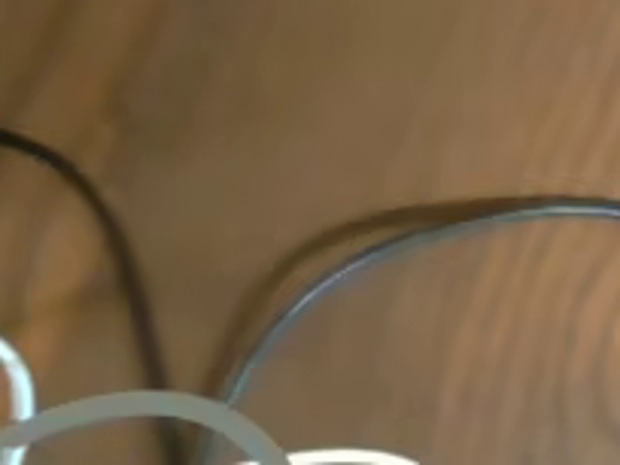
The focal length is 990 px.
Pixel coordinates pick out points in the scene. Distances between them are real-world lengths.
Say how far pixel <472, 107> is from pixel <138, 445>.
15.1 centimetres
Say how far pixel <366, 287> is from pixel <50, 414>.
10.9 centimetres
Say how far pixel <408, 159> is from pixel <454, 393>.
7.5 centimetres
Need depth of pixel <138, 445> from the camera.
30.7 centimetres
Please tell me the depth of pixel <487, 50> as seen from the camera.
32.3 centimetres
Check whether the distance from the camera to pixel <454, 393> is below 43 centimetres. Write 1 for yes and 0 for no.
1
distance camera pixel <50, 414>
31.2 centimetres
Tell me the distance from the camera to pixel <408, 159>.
31.8 centimetres
